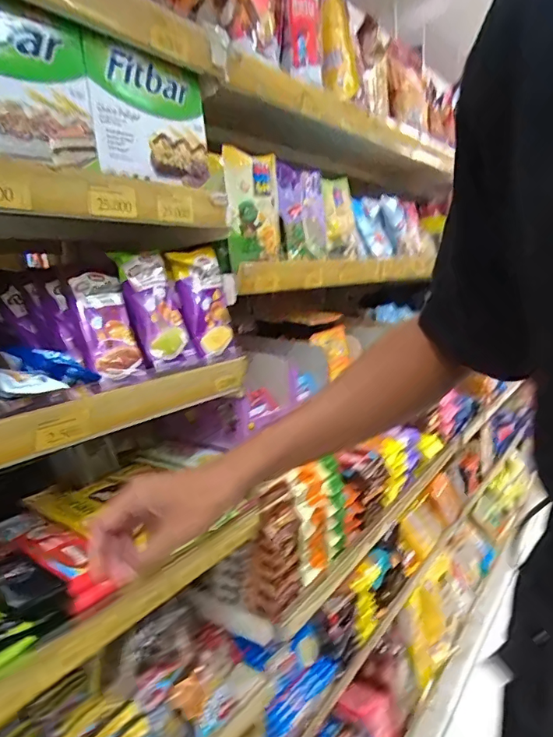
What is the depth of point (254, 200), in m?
0.615
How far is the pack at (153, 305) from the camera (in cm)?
54.2
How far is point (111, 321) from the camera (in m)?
0.500
